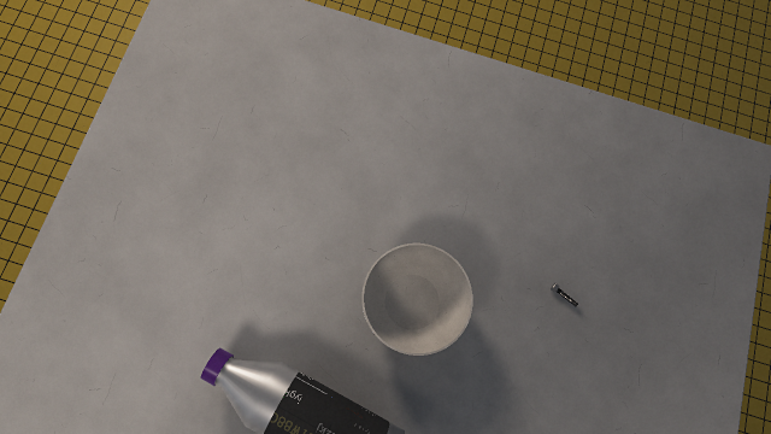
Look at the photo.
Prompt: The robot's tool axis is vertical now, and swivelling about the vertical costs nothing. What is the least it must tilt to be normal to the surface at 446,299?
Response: 41°

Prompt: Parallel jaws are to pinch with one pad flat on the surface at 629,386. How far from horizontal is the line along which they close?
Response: 90°

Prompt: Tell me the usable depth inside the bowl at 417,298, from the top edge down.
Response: 0.041 metres

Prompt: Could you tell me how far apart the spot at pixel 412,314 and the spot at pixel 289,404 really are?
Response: 0.144 metres

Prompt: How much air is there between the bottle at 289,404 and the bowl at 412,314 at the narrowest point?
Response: 0.056 metres

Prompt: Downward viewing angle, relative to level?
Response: 76°

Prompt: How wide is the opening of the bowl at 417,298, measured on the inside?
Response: 0.097 metres

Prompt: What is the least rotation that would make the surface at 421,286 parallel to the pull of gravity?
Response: 90°

